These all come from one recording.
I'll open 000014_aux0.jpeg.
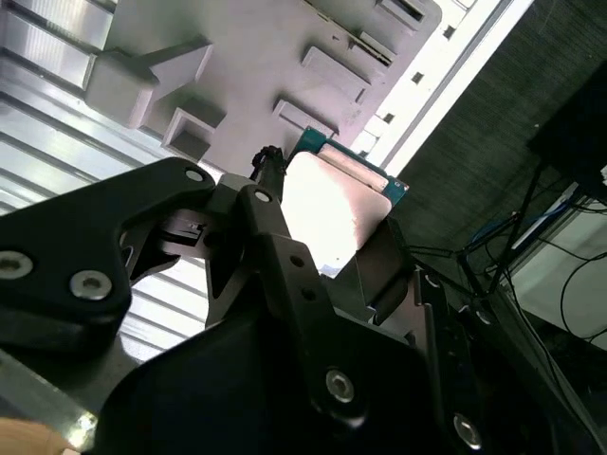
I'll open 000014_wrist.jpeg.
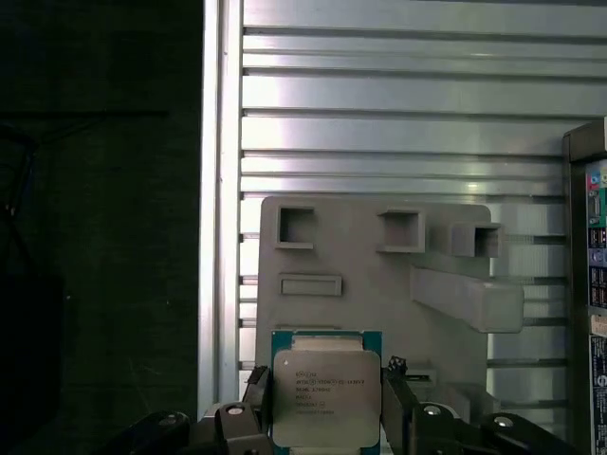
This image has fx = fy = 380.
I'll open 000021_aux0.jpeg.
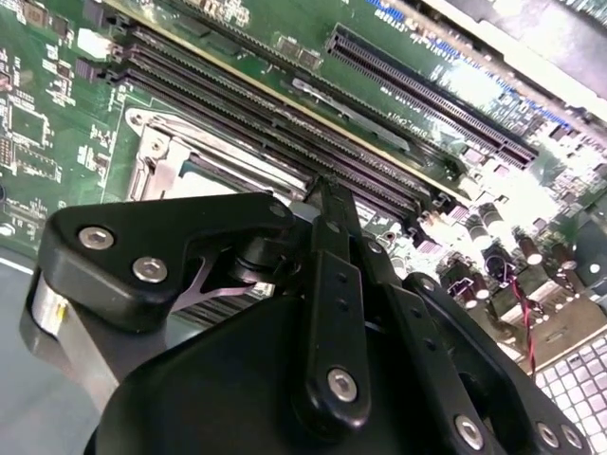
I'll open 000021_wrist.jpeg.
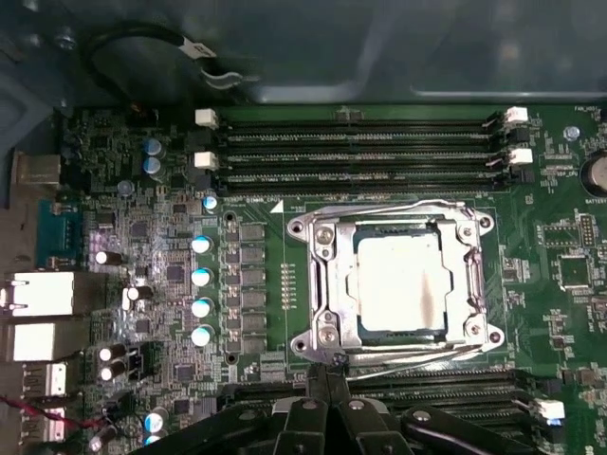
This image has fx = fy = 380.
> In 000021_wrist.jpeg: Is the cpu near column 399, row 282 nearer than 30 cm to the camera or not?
yes
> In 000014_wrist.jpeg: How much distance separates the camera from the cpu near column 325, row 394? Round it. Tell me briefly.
Roughly 15 cm from the viewpoint.
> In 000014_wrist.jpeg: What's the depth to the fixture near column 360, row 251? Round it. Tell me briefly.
Maybe 35 cm.
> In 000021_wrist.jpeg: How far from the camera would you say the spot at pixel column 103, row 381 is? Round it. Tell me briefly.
Approximately 17 cm.
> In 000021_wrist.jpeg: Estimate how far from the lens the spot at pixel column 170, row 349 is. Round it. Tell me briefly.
17 cm, roughly.
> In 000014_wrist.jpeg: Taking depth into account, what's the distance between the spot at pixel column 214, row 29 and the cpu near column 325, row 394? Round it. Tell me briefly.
Straight line: 34 cm.
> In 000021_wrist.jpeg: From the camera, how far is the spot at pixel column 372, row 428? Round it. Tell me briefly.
Depth: 10 cm.
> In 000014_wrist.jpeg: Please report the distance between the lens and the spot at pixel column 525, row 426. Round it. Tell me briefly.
Approximately 10 cm.
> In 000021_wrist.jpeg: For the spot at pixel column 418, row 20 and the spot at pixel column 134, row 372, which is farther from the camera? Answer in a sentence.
The spot at pixel column 134, row 372 is the more distant one.
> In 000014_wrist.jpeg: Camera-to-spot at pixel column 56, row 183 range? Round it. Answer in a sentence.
It's about 117 cm away.
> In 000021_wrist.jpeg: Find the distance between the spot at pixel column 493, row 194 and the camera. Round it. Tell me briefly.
Close to 19 cm.
